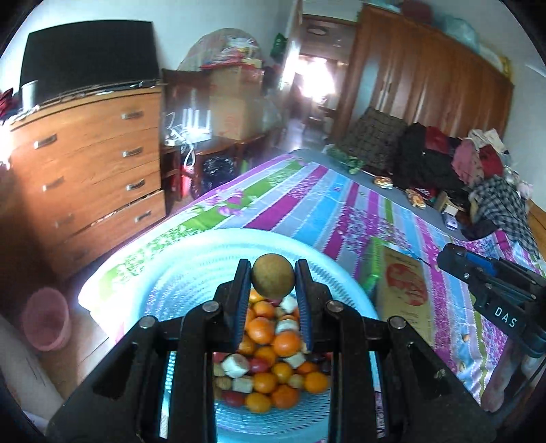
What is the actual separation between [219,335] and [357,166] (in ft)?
3.868

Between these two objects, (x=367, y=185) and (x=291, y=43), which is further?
(x=291, y=43)

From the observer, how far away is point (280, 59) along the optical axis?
1.751 meters

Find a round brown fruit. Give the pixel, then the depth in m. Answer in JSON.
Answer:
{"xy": [273, 280], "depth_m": 0.108}

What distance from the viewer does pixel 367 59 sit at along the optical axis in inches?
56.56

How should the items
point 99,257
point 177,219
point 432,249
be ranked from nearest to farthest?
point 177,219 → point 432,249 → point 99,257

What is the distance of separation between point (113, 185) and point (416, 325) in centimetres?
113.8

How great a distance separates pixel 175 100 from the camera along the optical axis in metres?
1.180

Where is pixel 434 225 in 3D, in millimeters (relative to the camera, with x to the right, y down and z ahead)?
(896, 47, 882)

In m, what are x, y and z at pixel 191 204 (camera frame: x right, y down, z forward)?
(-0.215, -0.035, 0.551)

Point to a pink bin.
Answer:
(46, 319)

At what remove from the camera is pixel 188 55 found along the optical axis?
1096 millimetres

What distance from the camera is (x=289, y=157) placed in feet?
3.459

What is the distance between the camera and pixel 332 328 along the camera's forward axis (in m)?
0.069

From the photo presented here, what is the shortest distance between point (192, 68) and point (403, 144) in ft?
5.791

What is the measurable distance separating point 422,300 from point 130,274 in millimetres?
553

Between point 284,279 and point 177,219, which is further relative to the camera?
point 177,219

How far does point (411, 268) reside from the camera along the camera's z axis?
368 millimetres

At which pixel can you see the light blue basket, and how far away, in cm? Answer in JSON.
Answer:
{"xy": [177, 273], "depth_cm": 28.1}

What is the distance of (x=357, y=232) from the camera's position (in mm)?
644
